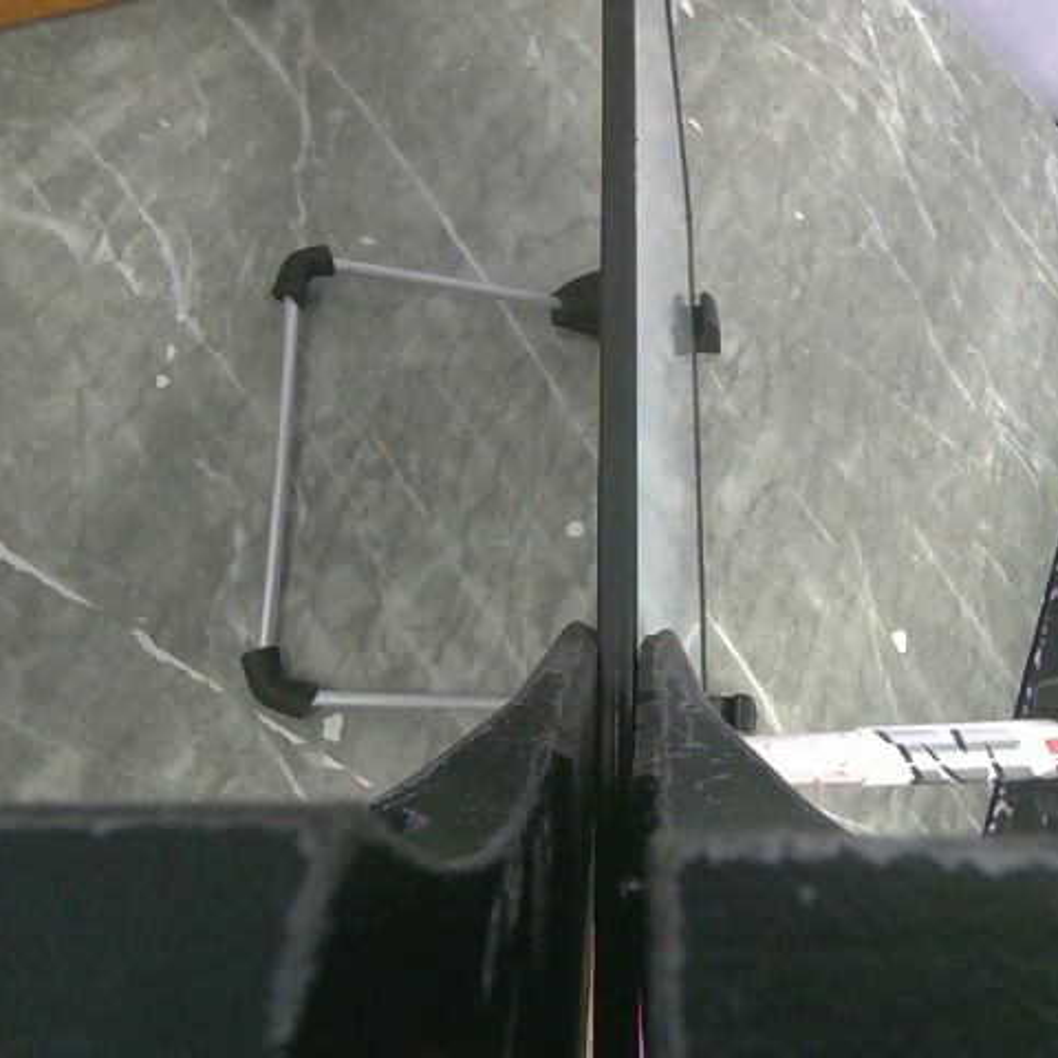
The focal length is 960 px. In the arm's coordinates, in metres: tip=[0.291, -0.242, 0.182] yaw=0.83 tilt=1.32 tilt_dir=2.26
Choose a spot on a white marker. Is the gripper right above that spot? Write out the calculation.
White marker: pixel (918, 754)
Where the gripper would land: (369, 780)
Offset right in the picture ≈ 0.049 m
Offset up in the picture ≈ -0.014 m (as if seen from straight overhead; perspective puts the point's pixel above the landing spot)
Picture right, in the arm's axes = (cos(yaw), sin(yaw)) = (cos(0.83), sin(0.83)) = (0.675, 0.738)
Picture up, in the arm's axes = (-sin(yaw), cos(yaw)) = (-0.738, 0.675)
Move = offset right × picture right + offset up × picture up = 0.049 × (0.675, 0.738) + (-0.014) × (-0.738, 0.675) = (0.043, 0.027) m
New position = tip + move = (0.291, -0.242) + (0.043, 0.027) = (0.334, -0.215) m
Length of the move = √(0.043² + 0.027²) = 0.051 m
Lined up (within 0.02 m)? 0.051 ≥ 0.02, so no
